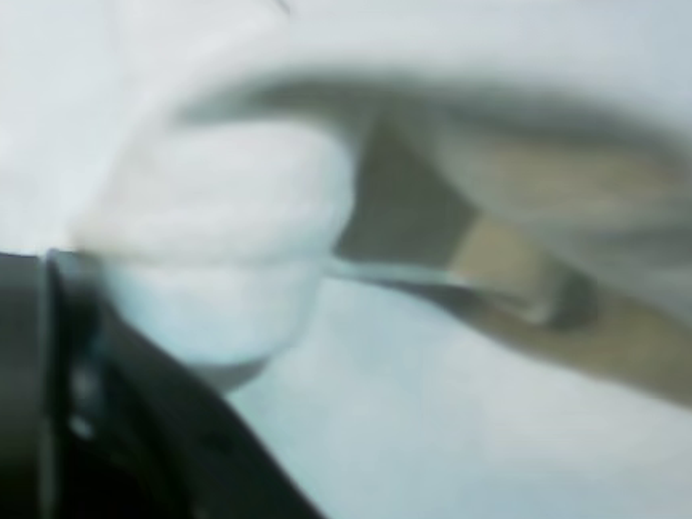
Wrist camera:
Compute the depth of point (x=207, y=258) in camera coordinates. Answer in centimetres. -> Approximately 11.0 cm.
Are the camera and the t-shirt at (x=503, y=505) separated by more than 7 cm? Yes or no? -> Yes.
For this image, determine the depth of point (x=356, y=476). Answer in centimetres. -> Close to 12.9 cm.
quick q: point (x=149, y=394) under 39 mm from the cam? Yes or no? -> No.
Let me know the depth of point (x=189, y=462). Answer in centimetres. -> That's 7.5 cm.
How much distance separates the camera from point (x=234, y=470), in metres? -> I'd estimate 0.077 m.
